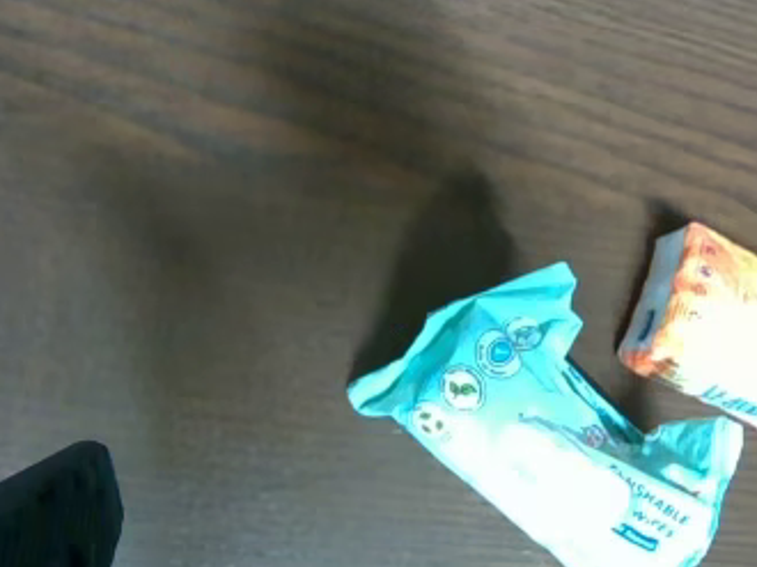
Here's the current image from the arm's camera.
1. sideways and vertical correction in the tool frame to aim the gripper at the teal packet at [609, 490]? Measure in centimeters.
right: 4.0, down: 8.8
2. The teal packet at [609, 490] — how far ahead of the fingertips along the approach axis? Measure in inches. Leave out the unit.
3.4
